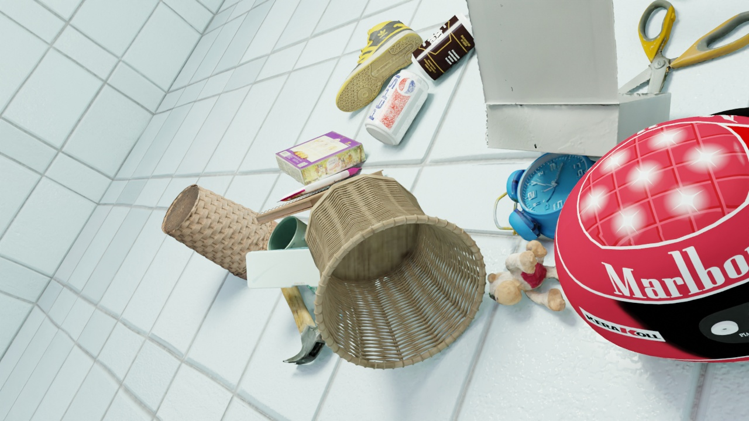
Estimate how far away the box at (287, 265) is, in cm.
92.3
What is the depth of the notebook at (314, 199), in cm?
100.6
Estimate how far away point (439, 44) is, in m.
1.019
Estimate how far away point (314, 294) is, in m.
0.949
